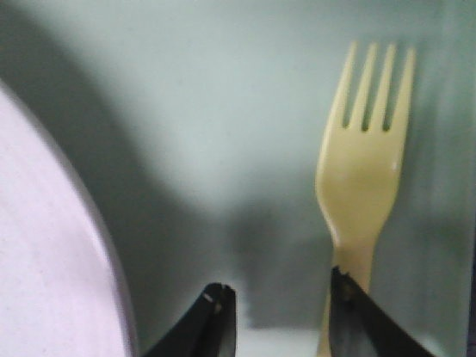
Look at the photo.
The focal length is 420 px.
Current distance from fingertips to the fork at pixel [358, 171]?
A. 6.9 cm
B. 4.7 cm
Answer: B. 4.7 cm
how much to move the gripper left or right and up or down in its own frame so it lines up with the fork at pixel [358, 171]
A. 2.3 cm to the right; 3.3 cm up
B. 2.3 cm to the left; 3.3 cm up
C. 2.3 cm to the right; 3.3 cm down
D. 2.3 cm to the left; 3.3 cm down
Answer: A. 2.3 cm to the right; 3.3 cm up
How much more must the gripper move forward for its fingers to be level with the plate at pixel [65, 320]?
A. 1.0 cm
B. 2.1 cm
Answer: B. 2.1 cm
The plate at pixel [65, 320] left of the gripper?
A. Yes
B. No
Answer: A. Yes
